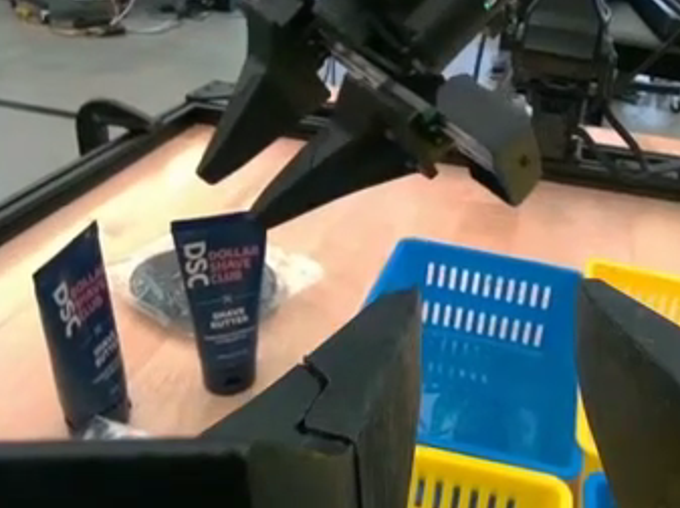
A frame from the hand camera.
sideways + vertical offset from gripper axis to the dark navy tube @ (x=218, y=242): 0.114 m to the left and 0.077 m down
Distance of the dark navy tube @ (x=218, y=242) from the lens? 0.315 m
